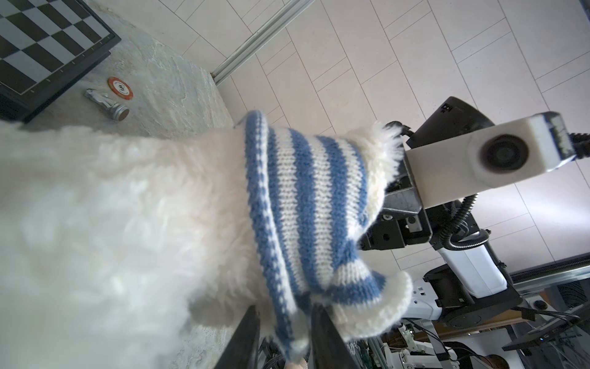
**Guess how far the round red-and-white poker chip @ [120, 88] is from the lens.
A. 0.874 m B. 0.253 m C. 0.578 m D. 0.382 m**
D. 0.382 m

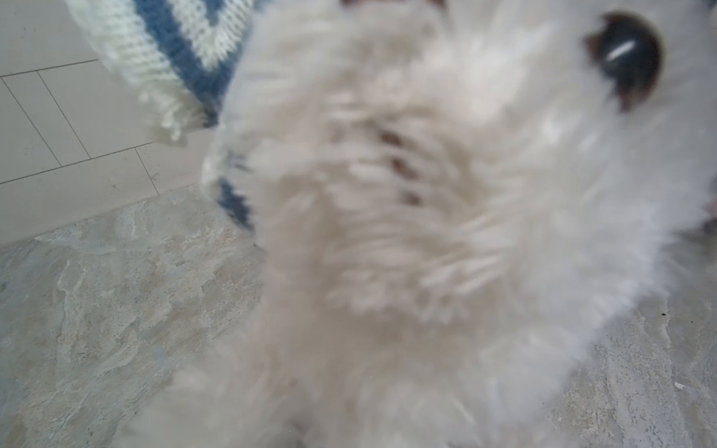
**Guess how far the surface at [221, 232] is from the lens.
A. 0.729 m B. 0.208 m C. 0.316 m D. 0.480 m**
D. 0.480 m

